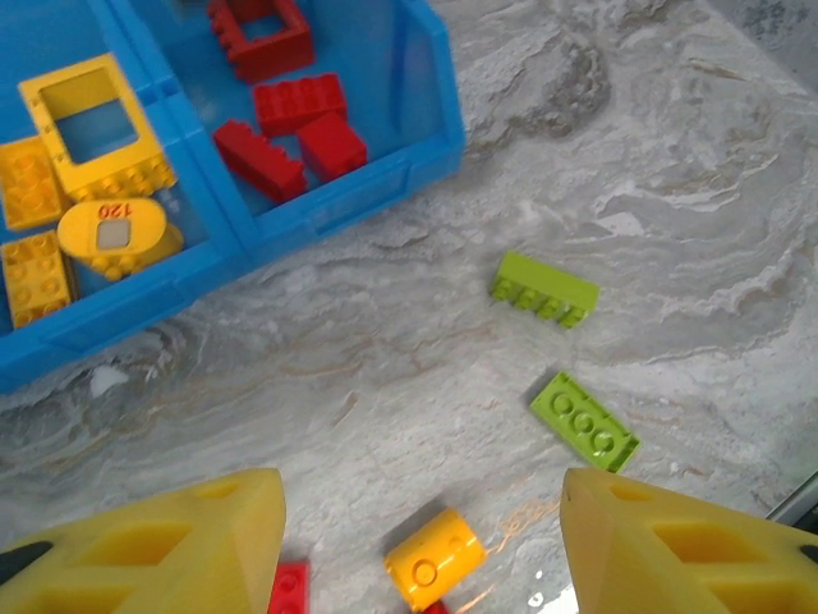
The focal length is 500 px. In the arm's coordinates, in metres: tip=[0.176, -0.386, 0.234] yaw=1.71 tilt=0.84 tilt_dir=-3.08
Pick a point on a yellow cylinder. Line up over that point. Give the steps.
Yellow cylinder: at (444, 550)
Spot straight below the gripper: (390, 509)
Error right in the image ~ 0.027 m
Error up in the image ~ -0.020 m
Image right, in the arm's axes = (cos(yaw), sin(yaw)) = (cos(1.71), sin(1.71)) = (-0.139, 0.990)
Image up, in the arm's axes = (-sin(yaw), cos(yaw)) = (-0.990, -0.139)
Move = error right * image right + error up * image up = 0.027 * (-0.139, 0.990) + (-0.020) * (-0.990, -0.139) = (0.016, 0.030) m
New position = tip + move = (0.176, -0.386) + (0.016, 0.030) = (0.192, -0.356) m
Distance to move = sqrt(0.016**2 + 0.030**2) = 0.034 m
Already lined up (within 0.02 m)? 0.034 >= 0.02, so no
